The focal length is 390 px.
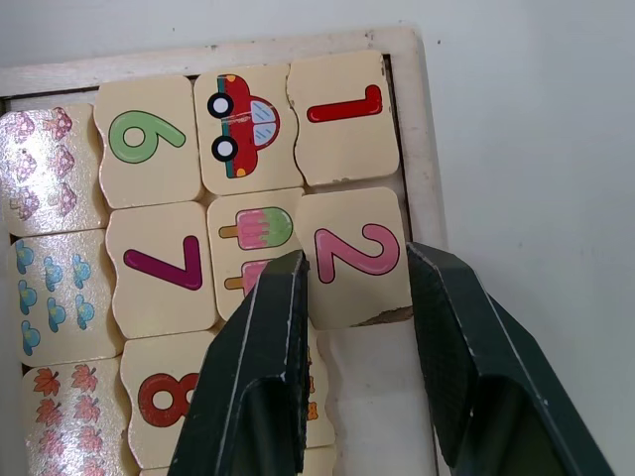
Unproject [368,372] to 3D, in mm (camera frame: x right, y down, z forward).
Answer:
(14, 39, 110)

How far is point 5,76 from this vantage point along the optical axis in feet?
0.366

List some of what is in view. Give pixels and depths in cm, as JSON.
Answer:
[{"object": "board", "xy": [429, 118], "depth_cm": 11.2}]

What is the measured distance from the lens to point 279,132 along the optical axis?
0.108 meters

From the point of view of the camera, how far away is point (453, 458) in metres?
0.070

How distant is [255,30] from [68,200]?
72 mm

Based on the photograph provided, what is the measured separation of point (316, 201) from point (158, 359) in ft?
0.202

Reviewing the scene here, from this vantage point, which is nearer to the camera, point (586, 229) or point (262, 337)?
point (262, 337)

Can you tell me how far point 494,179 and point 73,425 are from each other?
13.8cm

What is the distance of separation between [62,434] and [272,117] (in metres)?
0.106

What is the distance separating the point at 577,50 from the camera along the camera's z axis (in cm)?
11.4

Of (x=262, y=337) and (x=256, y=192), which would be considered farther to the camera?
(x=256, y=192)

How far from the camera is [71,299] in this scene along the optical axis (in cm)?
10.7

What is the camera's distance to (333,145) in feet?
0.355

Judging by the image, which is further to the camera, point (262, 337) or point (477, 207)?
point (477, 207)

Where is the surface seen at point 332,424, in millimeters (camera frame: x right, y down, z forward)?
(4, 53, 109)

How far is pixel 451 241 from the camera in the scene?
0.366 ft

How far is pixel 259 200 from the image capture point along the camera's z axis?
0.354ft
